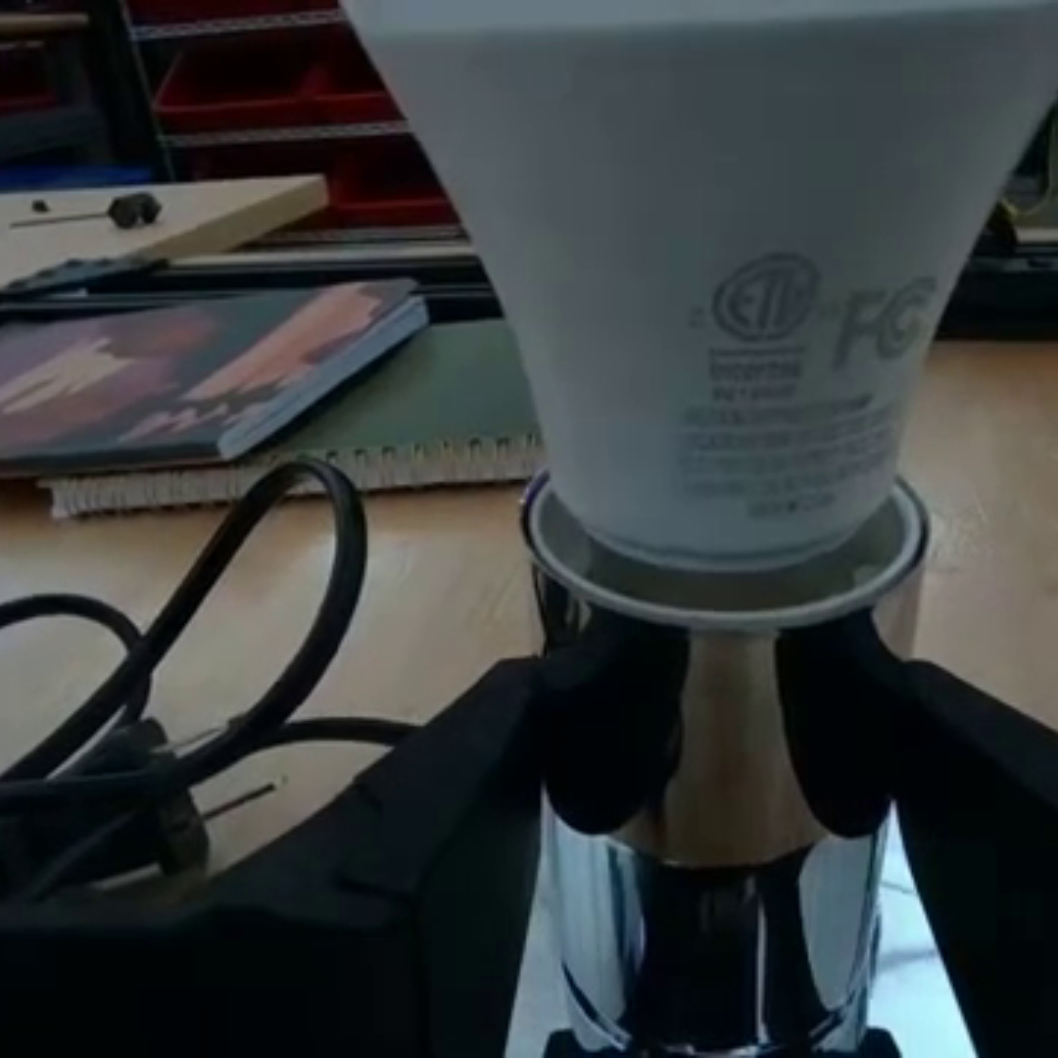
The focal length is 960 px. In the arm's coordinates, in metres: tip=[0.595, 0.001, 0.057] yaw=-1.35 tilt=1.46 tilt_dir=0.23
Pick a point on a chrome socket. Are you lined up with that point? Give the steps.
Chrome socket: at (715, 794)
Going straight down, the gripper lands at: (720, 1028)
Error right in the image: about -0.001 m
Error up in the image: about -0.017 m, after correcting for the viewing angle (in raw pixels, the point is above the landing spot)
Image right, in the arm's axes = (cos(yaw), sin(yaw)) = (cos(-1.35), sin(-1.35)) = (0.219, -0.976)
Image up, in the arm's axes = (-sin(yaw), cos(yaw)) = (0.976, 0.219)
Move = error right * image right + error up * image up = -0.001 * (0.219, -0.976) + (-0.017) * (0.976, 0.219) = (-0.017, -0.003) m
Target = tip + move = (0.595, 0.001) + (-0.017, -0.003) = (0.578, -0.002) m
Length of the move = sqrt((-0.017)^2 + (-0.003)^2) = 0.017 m
Lined up (within 0.02 m)? 0.017 < 0.02, so yes
